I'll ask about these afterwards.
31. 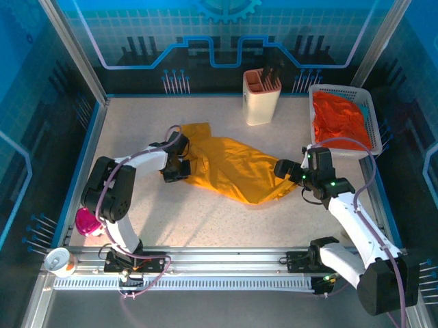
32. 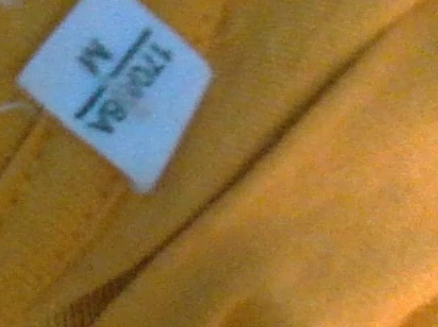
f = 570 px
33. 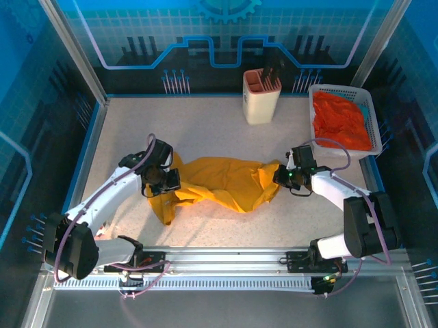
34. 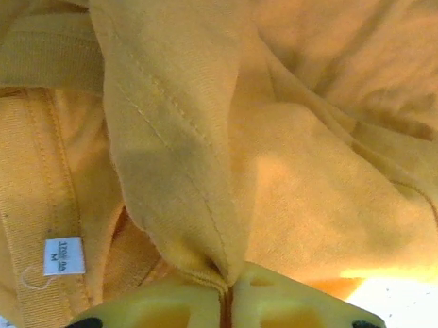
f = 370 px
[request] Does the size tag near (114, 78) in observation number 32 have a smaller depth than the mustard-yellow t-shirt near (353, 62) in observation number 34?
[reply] yes
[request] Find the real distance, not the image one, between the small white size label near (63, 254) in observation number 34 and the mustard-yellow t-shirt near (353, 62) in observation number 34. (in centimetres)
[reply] 18.7 cm
